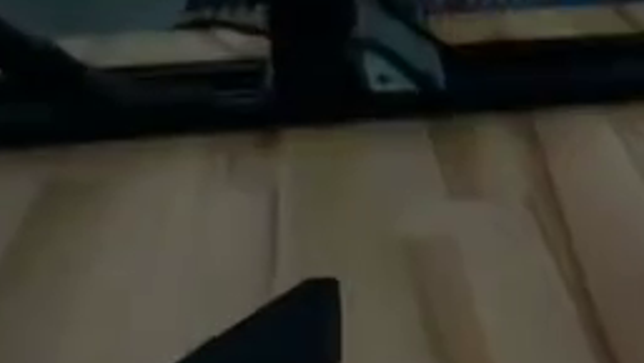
> Tell me how far into the scene pixel (397, 279) sits, measured from the camera.
15.4 inches.
> Given 14 inches, is pixel (109, 138) nearer the camera than that?
No.
> Camera distance of pixel (93, 229)?
17.7 inches.
> how far away is pixel (81, 271) from the camera in this shot
16.5 inches.
